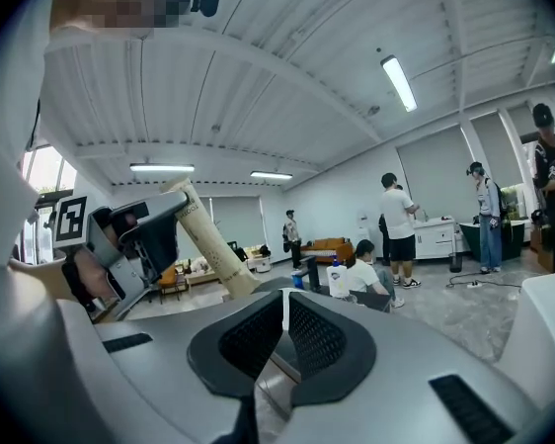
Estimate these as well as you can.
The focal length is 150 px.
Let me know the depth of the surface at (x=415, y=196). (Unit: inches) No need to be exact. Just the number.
94
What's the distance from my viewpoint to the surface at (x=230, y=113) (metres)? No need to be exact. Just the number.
1.79
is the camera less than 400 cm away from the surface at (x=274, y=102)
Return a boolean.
True
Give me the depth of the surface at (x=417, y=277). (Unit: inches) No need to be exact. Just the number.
67
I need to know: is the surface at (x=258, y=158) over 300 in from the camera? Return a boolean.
False
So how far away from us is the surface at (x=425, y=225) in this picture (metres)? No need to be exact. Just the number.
1.93
